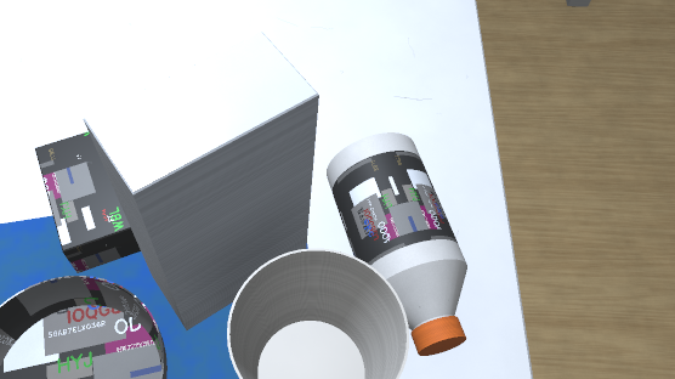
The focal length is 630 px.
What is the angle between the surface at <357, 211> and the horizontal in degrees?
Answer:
56°
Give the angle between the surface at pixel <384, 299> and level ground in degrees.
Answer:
84°
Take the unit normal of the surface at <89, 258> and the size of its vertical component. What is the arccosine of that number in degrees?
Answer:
90°
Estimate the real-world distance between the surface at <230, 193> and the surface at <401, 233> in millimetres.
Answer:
121 millimetres
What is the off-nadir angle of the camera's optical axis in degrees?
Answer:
32°
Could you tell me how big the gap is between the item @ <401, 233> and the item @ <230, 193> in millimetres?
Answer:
26 millimetres
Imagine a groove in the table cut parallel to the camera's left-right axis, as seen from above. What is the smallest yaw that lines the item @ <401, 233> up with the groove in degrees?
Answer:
73°
